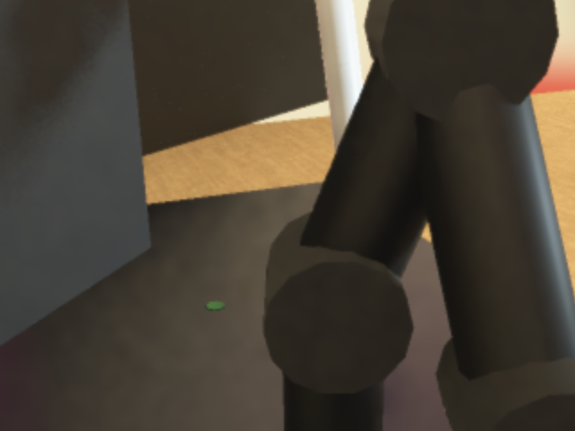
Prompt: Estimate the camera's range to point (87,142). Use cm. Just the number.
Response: 66.4

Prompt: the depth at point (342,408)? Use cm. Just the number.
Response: 50.9

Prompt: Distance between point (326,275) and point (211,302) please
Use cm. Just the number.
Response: 53.1

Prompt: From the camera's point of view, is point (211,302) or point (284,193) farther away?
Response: point (284,193)

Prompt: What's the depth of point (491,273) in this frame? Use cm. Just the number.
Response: 42.0

